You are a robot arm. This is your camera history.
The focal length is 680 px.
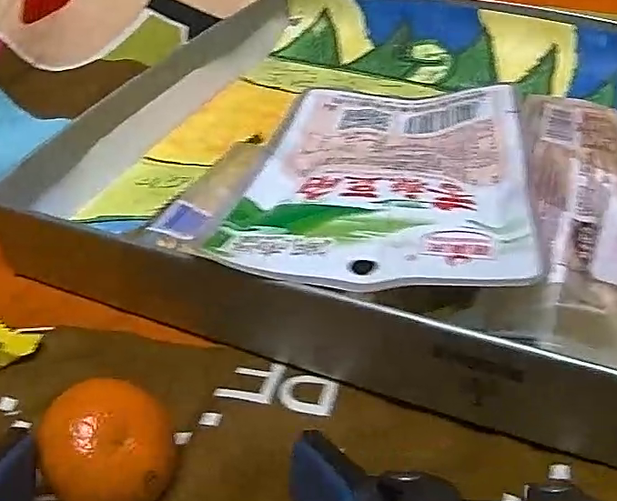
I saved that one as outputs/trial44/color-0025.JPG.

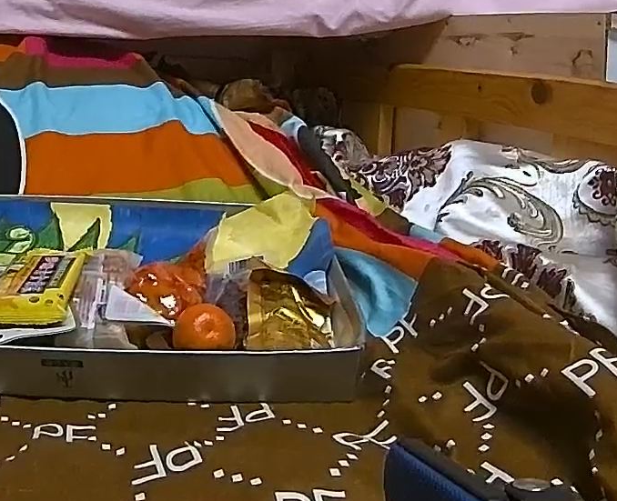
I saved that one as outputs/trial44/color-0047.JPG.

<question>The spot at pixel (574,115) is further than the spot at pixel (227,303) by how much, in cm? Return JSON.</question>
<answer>{"value_cm": 14.8}</answer>
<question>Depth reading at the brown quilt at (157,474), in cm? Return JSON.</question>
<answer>{"value_cm": 27.6}</answer>
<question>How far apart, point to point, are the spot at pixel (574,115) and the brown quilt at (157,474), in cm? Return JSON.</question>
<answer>{"value_cm": 49.3}</answer>
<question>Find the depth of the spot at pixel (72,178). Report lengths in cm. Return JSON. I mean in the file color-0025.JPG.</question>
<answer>{"value_cm": 26.6}</answer>
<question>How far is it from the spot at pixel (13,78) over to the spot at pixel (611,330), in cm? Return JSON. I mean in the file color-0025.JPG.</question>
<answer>{"value_cm": 28.7}</answer>
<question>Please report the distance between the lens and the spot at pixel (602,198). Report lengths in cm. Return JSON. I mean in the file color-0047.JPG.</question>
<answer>{"value_cm": 48.9}</answer>
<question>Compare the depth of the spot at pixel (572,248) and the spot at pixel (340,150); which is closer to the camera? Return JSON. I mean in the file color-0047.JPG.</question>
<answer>{"value": "spot at pixel (572,248)"}</answer>
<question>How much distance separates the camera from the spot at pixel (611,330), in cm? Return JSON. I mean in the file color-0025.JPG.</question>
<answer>{"value_cm": 16.1}</answer>
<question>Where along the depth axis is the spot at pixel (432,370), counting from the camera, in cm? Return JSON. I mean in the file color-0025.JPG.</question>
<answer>{"value_cm": 16.6}</answer>
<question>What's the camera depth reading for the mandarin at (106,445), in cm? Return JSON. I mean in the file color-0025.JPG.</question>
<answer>{"value_cm": 14.3}</answer>
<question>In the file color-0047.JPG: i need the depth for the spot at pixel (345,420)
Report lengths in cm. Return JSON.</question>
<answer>{"value_cm": 35.0}</answer>
